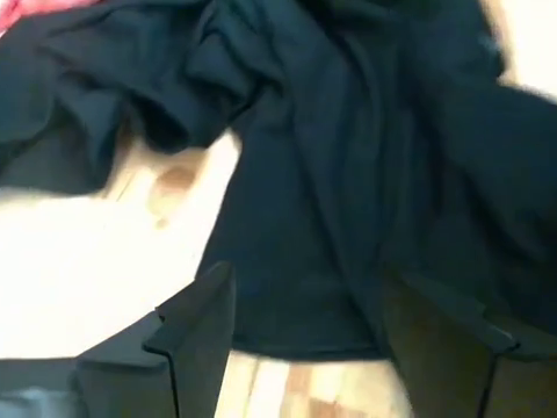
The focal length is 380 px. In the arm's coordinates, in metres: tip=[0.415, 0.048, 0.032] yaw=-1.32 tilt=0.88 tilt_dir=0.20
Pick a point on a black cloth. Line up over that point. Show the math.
Black cloth: at (418, 172)
Going straight down, the gripper lands at: (298, 308)
Gap right in the image: about 0.055 m
Gap up in the image: about 0.060 m
Image right, in the arm's axes = (cos(yaw), sin(yaw)) = (cos(-1.32), sin(-1.32)) = (0.248, -0.969)
Image up, in the arm's axes = (-sin(yaw), cos(yaw)) = (0.969, 0.248)
Move = gap right * image right + gap up * image up = 0.055 * (0.248, -0.969) + 0.060 * (0.969, 0.248) = (0.072, -0.038) m
Goal = tip + move = (0.415, 0.048) + (0.072, -0.038) = (0.487, 0.010) m
Distance to move = sqrt(0.072^2 + (-0.038)^2) = 0.081 m
Lined up to begin with (within 0.02 m)? 0.081 >= 0.02, so no
